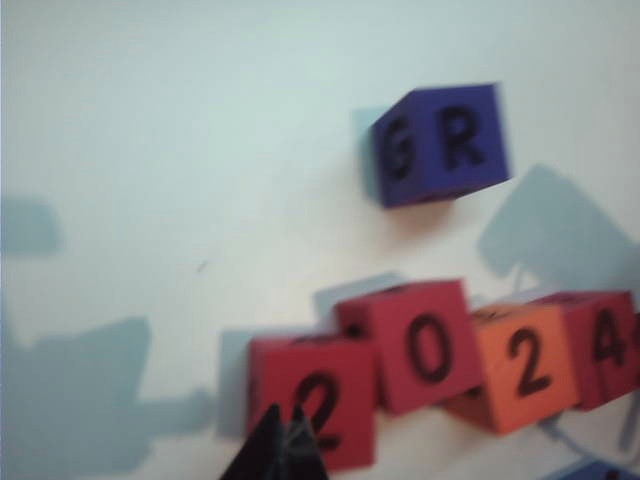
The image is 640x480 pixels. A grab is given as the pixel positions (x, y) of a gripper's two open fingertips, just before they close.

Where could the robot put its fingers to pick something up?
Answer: [[372, 110], [484, 192]]

